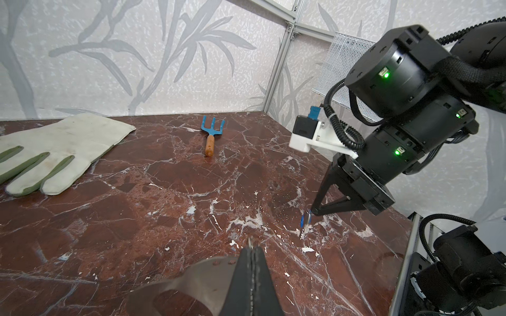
Looking through the camera, the glove is about 13in away.
The glove lies to the gripper's left.
